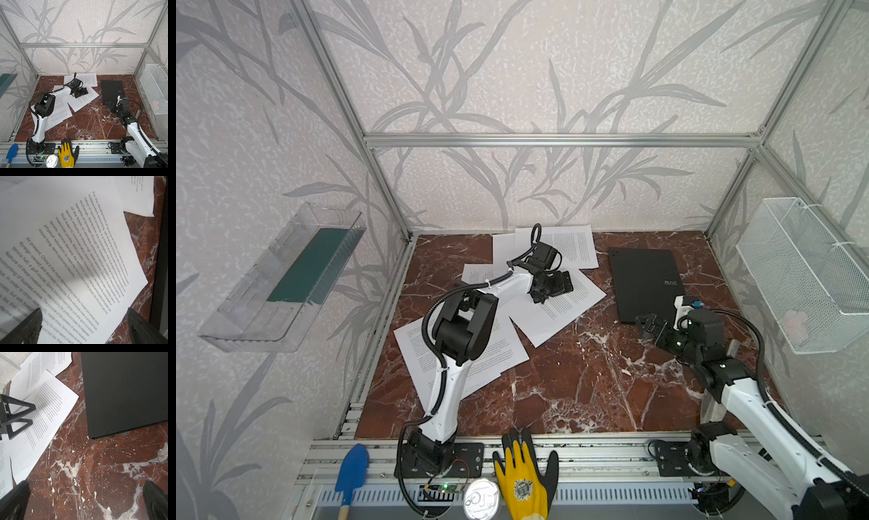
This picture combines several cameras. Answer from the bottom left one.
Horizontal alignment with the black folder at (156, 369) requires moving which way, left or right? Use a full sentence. To line up with the black folder at (156, 369), the gripper must shift right.
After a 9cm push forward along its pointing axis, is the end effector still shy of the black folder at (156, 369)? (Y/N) Y
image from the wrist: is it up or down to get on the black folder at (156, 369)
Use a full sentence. To be aimed dead at the black folder at (156, 369), I should move in my camera view up.
